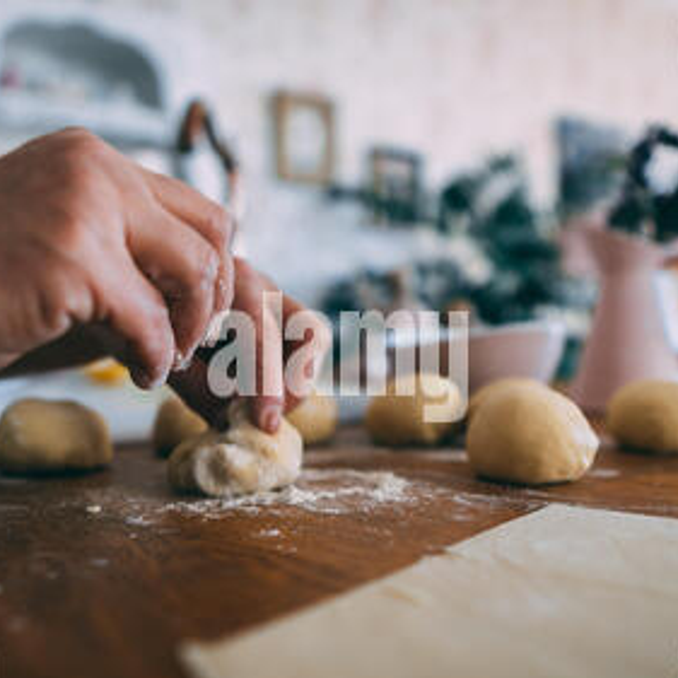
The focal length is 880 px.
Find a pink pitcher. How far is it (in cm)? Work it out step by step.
Location: (638, 317)
Edge pixels: (594, 411), (664, 249)
Apparent span = √((664 - 594)² + (411 - 249)²) = 176 px
Real span ≈ 19.0 cm
Depth = focal length · real span / apparent span = 880 · 19.0 / 176 = 95.0 cm
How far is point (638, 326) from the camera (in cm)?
94.2
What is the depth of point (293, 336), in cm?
64.2
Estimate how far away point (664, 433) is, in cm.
74.6
